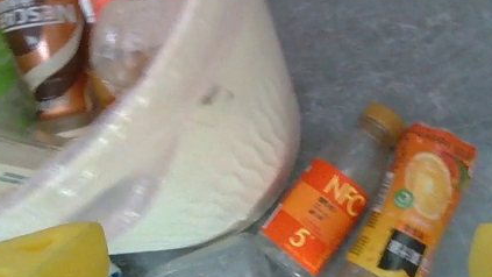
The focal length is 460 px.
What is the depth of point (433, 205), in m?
0.34
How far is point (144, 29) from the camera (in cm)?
23.6
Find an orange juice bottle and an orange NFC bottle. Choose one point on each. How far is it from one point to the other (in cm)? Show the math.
Orange juice bottle: pixel (413, 222), depth ≈ 34.0 cm
Orange NFC bottle: pixel (332, 210), depth ≈ 35.6 cm
Gap across the image ≈ 6.0 cm
Depth gap = 35.6 - 34.0 = 1.6 cm
Total distance = √(gap across the image² + depth gap²) = √(6.0² + 1.6²) = 6.2 cm
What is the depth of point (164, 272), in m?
0.39
